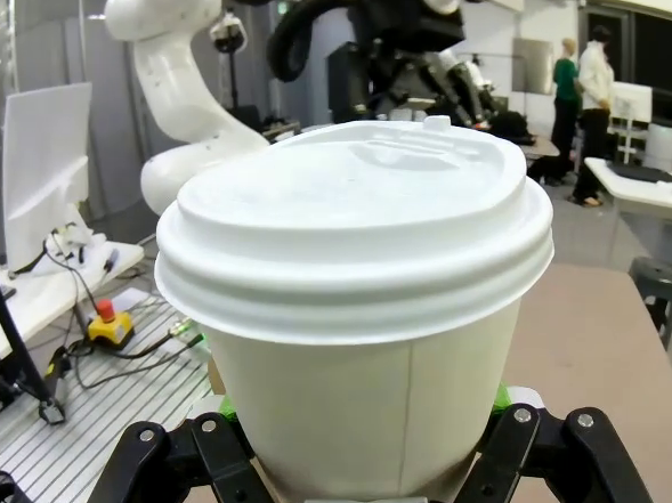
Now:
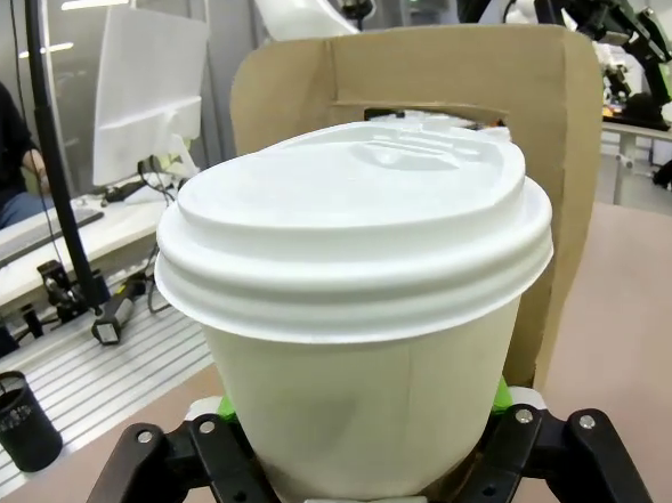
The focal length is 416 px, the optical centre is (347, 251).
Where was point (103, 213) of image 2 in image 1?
[15, 289]
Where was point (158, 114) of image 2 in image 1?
[55, 188]
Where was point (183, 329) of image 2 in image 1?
[116, 401]
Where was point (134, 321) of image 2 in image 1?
[69, 398]
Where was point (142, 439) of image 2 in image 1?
on the gripper
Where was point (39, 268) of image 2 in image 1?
out of view
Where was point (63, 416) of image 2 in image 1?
[41, 497]
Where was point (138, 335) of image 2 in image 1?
[79, 412]
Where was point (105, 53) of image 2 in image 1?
[8, 144]
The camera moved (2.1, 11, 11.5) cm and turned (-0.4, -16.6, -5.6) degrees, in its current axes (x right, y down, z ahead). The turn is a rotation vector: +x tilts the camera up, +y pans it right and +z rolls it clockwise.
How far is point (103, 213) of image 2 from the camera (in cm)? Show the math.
Same point in image 1: (15, 289)
Lens distortion: too large to triangulate
Estimated depth ≈ 88.3 cm
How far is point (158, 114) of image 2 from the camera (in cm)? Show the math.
Same point in image 1: (55, 188)
Lens distortion: too large to triangulate
Estimated depth ≈ 87.8 cm
